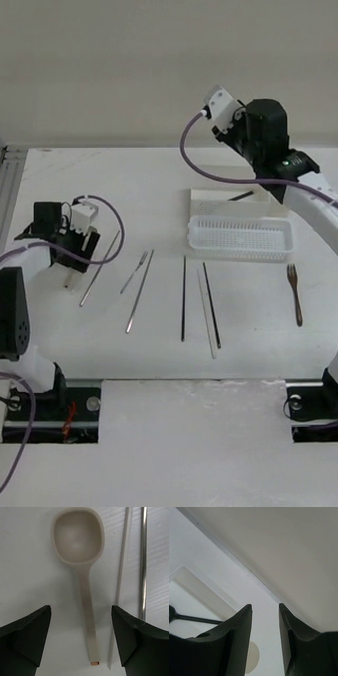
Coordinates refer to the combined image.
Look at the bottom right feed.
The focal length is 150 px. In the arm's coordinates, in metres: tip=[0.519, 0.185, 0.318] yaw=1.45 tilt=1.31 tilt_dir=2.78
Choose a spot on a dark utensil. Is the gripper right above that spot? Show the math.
Dark utensil: at (173, 614)
Spot straight below the gripper: (190, 627)
Offset right in the image ≈ -0.042 m
Offset up in the image ≈ 0.023 m
Image right, in the arm's axes = (cos(yaw), sin(yaw)) = (cos(1.45), sin(1.45)) = (0.121, 0.993)
Image up, in the arm's axes = (-sin(yaw), cos(yaw)) = (-0.993, 0.121)
Move = offset right × image right + offset up × image up = -0.042 × (0.121, 0.993) + 0.023 × (-0.993, 0.121) = (-0.028, -0.039) m
New position = tip + move = (0.519, 0.185) + (-0.028, -0.039) = (0.491, 0.146) m
Length of the move = √((-0.028)² + (-0.039)²) = 0.048 m
Lined up (within 0.02 m)? 0.048 ≥ 0.02, so no
